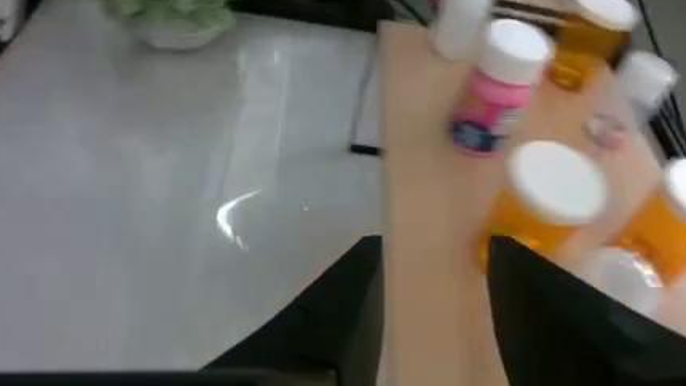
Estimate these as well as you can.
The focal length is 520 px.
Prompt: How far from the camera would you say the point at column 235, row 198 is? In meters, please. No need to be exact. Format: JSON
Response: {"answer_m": 0.46}

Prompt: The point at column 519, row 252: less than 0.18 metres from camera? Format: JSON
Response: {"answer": true}

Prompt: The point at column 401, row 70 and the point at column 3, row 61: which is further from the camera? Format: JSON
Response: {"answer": "point at column 3, row 61"}

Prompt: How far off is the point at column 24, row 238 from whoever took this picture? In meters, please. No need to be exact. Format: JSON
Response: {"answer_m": 0.41}

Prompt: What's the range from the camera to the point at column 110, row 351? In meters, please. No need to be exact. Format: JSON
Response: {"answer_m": 0.36}

